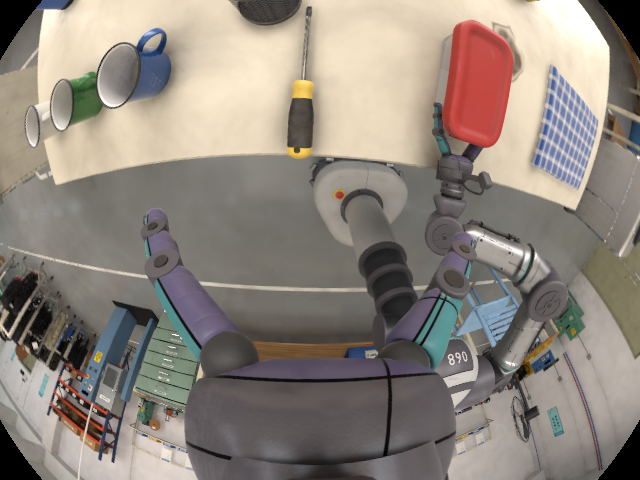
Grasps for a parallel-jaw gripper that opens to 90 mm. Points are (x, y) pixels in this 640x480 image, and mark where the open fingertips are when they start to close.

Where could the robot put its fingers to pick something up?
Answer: [[281, 117], [321, 119]]

